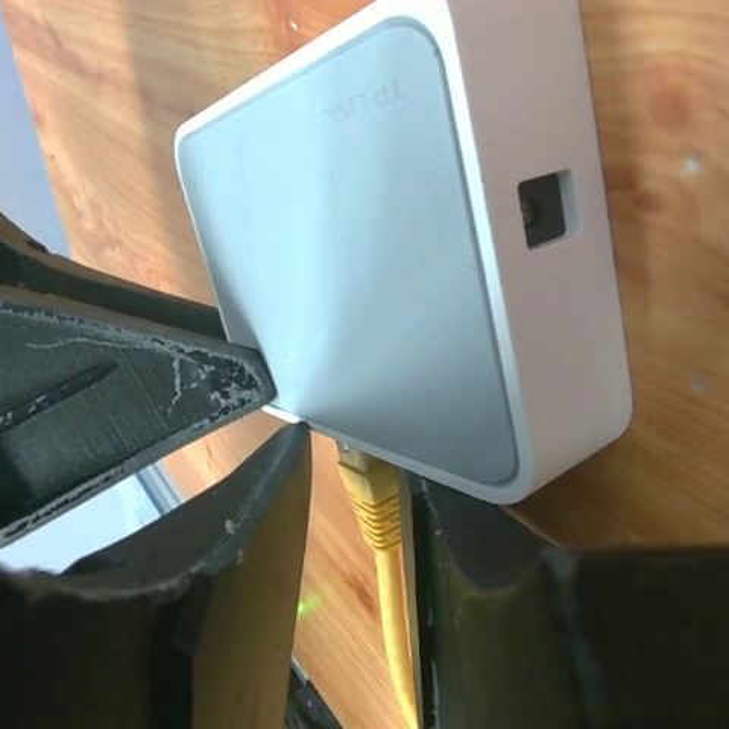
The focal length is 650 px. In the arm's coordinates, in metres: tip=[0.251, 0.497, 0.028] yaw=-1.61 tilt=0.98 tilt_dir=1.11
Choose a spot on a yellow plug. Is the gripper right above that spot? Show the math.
Yellow plug: at (368, 477)
Spot straight below the gripper: (398, 420)
Offset right in the picture: about 0.011 m (as if seen from straight overhead; perspective puts the point's pixel left of the landing spot)
Offset up in the picture: about -0.002 m
Picture right, in the arm's axes = (cos(yaw), sin(yaw)) = (cos(-1.61), sin(-1.61)) = (-0.039, -0.999)
Picture up, in the arm's axes = (-sin(yaw), cos(yaw)) = (0.999, -0.039)
Move = offset right * picture right + offset up * picture up = 0.011 * (-0.039, -0.999) + (-0.002) * (0.999, -0.039) = (-0.002, -0.011) m
Target = tip + move = (0.251, 0.497) + (-0.002, -0.011) = (0.249, 0.486) m
Length of the move = sqrt((-0.002)^2 + (-0.011)^2) = 0.011 m
Lined up (within 0.02 m)? 0.011 < 0.02, so yes
